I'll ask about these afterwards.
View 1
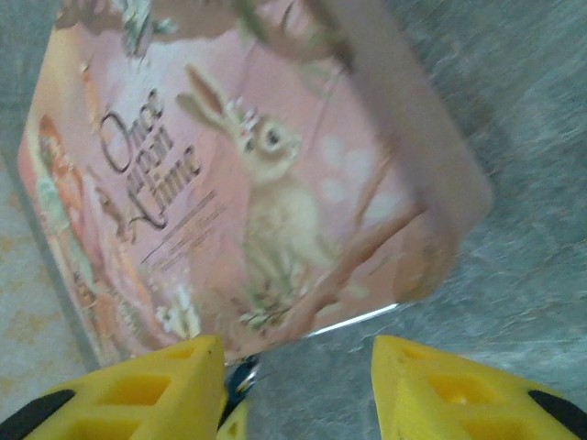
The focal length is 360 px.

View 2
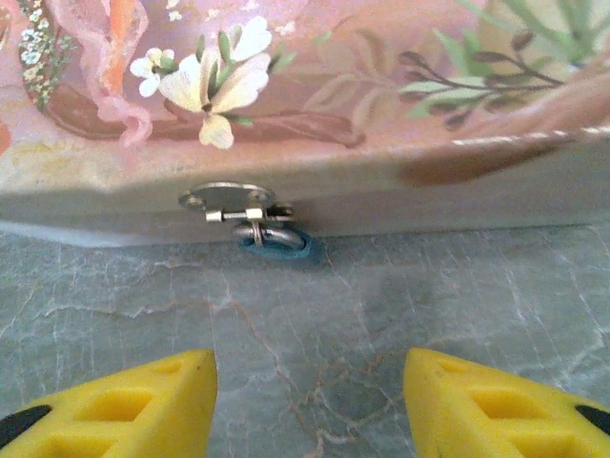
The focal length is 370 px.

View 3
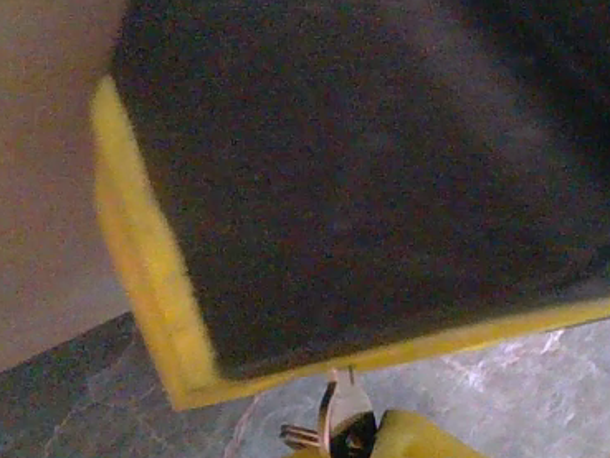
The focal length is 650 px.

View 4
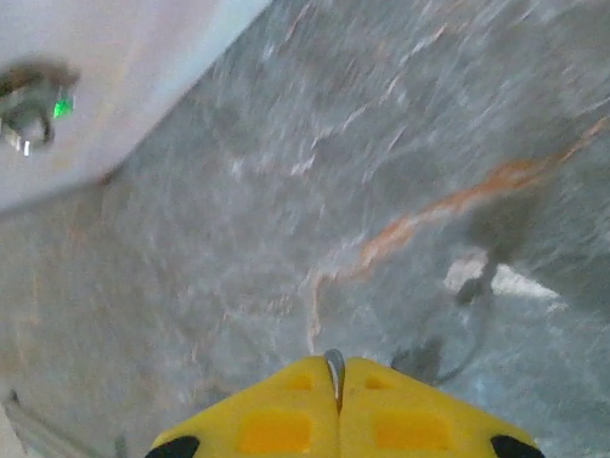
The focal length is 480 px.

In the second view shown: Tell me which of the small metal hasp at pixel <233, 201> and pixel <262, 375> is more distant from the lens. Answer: Pixel <262, 375>.
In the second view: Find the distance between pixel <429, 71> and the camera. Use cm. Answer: ~7.3 centimeters.
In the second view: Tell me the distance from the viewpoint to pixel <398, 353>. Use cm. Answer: ~14.1 centimeters.
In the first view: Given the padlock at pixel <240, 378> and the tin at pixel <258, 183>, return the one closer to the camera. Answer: The tin.
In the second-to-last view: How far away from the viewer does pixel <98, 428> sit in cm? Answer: ~15.7 centimeters.
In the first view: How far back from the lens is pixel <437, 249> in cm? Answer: ~8.5 centimeters.
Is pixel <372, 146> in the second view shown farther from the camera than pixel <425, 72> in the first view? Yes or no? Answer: No.
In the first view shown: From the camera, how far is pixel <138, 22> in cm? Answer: ~13.1 centimeters.
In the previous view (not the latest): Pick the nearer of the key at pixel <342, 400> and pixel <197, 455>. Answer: The key at pixel <342, 400>.
